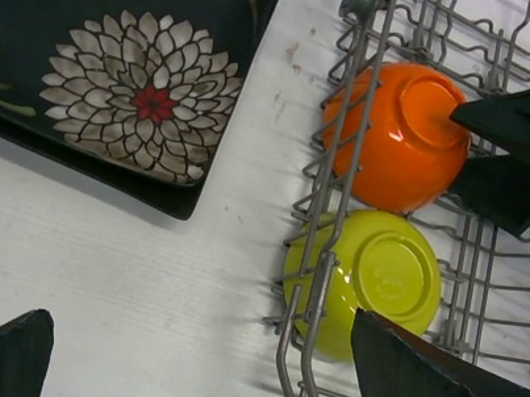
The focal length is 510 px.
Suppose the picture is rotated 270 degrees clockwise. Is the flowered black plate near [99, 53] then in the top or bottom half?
Bottom.
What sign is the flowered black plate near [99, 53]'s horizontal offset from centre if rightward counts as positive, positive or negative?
Negative.
